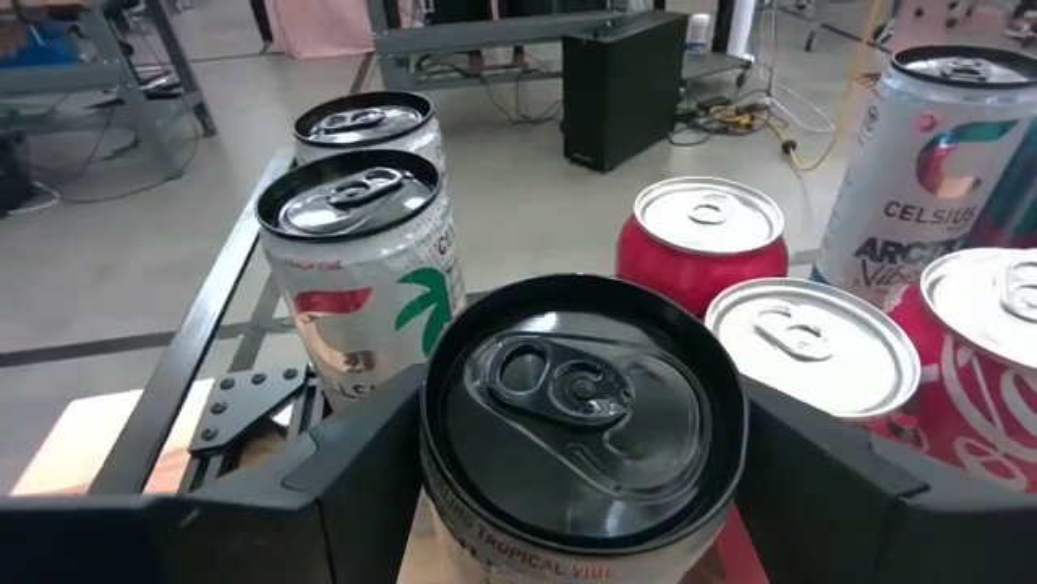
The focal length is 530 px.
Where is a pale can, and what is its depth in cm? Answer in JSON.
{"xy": [358, 242], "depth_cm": 13.7}
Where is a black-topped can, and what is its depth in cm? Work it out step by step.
Location: (379, 119)
Edge pixels: (295, 124), (439, 132)
Apparent size = √((439 − 295)² + (132 − 124)²) = 144 px
Actual size ≈ 5.4 cm
Distance from the camera = focal length × actual size ÷ apparent size = 530 × 5.4 ÷ 144 = 19.9 cm
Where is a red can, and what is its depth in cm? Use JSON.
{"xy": [963, 313], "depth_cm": 14.5}
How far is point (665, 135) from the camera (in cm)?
259.1
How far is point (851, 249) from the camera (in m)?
0.253
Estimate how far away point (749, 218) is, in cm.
19.3
